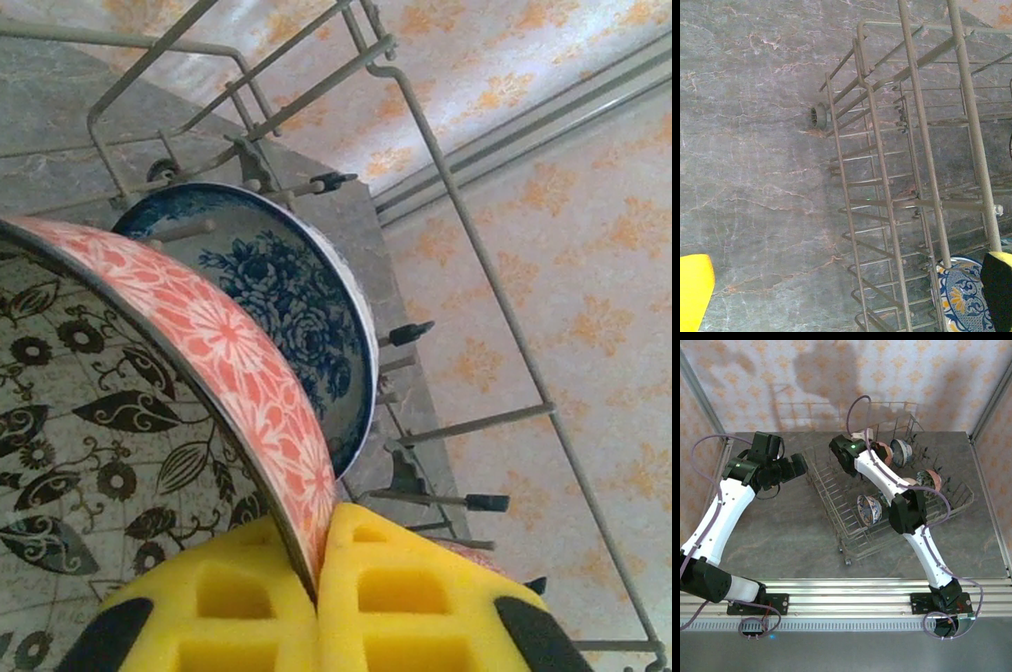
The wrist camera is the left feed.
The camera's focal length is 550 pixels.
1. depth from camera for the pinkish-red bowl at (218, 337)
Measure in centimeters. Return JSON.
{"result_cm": 7.6}
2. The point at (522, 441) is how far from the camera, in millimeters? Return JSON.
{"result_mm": 553}
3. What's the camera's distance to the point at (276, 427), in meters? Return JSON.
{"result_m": 0.075}
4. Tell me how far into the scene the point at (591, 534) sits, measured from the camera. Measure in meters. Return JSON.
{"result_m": 0.516}
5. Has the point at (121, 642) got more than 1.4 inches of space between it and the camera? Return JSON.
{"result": true}
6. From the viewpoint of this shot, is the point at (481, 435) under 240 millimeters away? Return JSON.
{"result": false}
